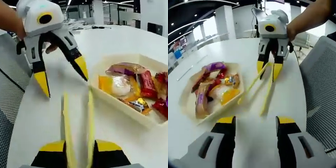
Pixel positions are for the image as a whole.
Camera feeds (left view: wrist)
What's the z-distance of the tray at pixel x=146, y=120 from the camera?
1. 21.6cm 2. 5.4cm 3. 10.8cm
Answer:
3.
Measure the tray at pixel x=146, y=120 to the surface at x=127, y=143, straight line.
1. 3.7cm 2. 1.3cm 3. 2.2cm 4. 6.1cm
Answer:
1.
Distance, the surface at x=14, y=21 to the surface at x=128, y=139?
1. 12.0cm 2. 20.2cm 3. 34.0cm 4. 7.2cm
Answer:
3.
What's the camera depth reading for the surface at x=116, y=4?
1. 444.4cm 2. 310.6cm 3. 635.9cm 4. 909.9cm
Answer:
1.
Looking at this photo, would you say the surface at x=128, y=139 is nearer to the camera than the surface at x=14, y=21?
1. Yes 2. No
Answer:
1.
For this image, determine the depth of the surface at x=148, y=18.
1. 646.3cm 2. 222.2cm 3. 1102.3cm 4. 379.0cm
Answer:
2.
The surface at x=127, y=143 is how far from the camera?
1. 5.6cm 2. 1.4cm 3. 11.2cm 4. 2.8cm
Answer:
3.
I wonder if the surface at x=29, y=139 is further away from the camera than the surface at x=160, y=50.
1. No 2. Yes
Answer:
1.
